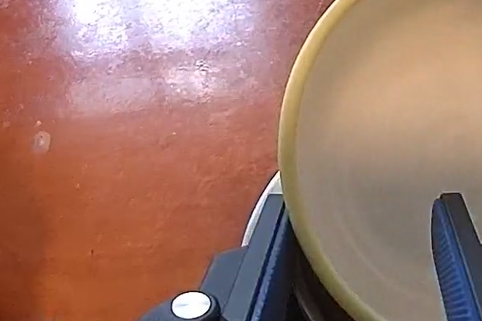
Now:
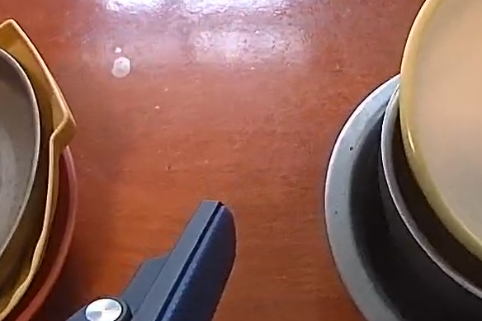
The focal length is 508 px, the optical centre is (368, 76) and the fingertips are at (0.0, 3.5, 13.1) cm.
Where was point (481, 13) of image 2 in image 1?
[386, 36]
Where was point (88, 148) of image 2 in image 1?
[11, 236]
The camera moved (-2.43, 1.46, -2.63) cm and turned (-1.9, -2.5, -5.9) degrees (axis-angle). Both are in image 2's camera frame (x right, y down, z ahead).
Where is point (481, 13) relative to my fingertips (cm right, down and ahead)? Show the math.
In image 1: (386, 36)
Lens distortion: small
With the camera's turn undone = (386, 36) rotated by (1.9, 2.5, 5.9) degrees = (413, 22)
Shift in x = 413 - 481 = -68 px
Pixels from centre = 413 - 368 = 45 px
Depth = (focal length · move right - pixels from centre · move ahead) / shift = (508 · (-2.43) - 45 · (-2.63)) / (-68) = (-1234.44 - (-118.35)) / (-68) = -1116.09 / (-68) = 16.4 cm
Right of the camera = (x - centre x) · depth / focal length = (481 - 368) · 16.4 / 508 = 3.6 cm
Down from the camera = (y - centre y) · depth / focal length = (13 - 76) · 16.4 / 508 = -2.0 cm
Offset = (right, down, depth) - fingertips = (3.6, -2.0, 16.4) - (0.0, 3.5, 13.1) = (3.6, -5.5, 3.3) cm
Would closing now pinch that exact spot? no
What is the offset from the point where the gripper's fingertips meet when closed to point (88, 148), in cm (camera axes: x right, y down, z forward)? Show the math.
In image 1: (11, 236)
Lens distortion: too large to triangulate
Depth ≈ 21.1 cm
Right of the camera ≈ -13.2 cm
Down from the camera ≈ 3.4 cm
Offset = (right, down, depth) - fingertips = (-13.2, 3.4, 21.1) - (0.0, 3.5, 13.1) = (-13.2, -0.1, 8.0) cm
Would closing now pinch that exact spot? no
